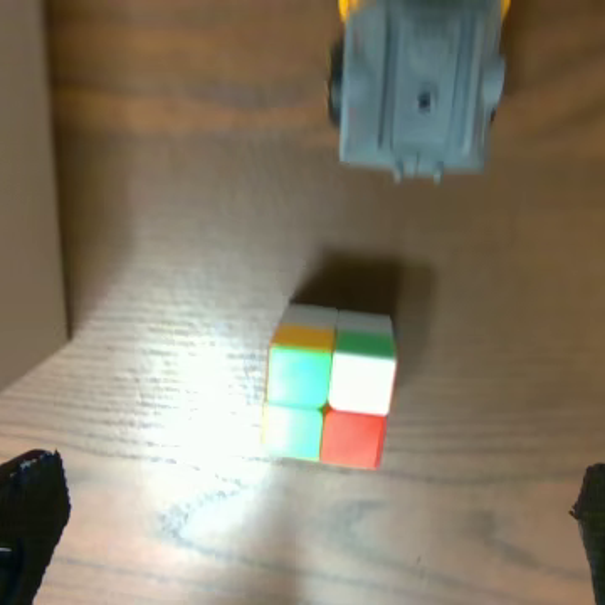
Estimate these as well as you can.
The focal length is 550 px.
The forward distance from the fingertips along the tool axis to the multicoloured cube is 4.4 inches.
The arm's lateral step to align the jaws with the multicoloured cube is 0.2 inches to the right.
